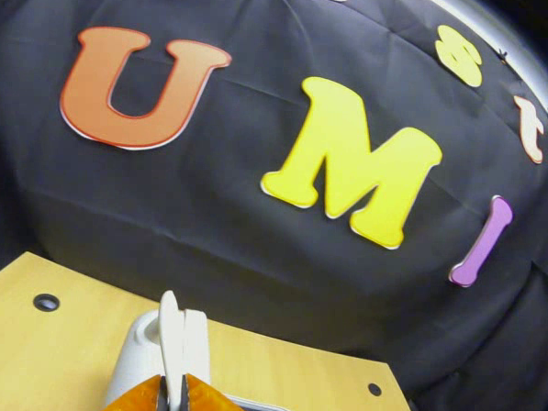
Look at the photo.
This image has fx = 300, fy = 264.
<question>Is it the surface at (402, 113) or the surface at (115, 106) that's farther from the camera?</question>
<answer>the surface at (402, 113)</answer>
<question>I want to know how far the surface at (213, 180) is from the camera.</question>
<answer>approximately 526 millimetres</answer>
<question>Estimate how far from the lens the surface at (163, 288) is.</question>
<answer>approximately 555 millimetres</answer>
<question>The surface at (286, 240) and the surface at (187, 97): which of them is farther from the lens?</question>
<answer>the surface at (286, 240)</answer>
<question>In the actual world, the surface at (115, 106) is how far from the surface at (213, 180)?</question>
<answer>approximately 247 millimetres</answer>
